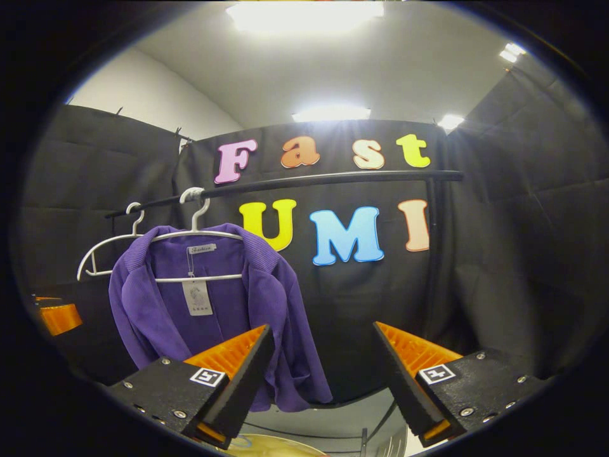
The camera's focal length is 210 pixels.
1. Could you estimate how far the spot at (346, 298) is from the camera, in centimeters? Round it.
That's 98 centimeters.
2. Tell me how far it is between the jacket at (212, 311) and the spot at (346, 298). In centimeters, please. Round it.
The distance is about 77 centimeters.
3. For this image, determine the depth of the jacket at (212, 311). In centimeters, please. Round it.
It's 37 centimeters away.
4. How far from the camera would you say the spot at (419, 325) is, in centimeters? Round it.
94 centimeters, roughly.
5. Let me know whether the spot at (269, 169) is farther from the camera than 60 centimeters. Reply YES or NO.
YES
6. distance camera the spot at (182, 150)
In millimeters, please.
1291 millimeters or so.
